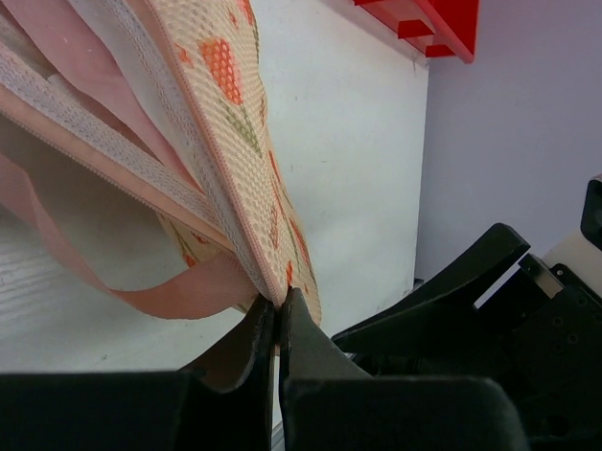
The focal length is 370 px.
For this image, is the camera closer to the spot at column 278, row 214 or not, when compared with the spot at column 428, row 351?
yes
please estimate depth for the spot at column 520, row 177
69.8 centimetres
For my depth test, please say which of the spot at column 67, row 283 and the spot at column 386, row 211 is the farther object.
the spot at column 386, row 211
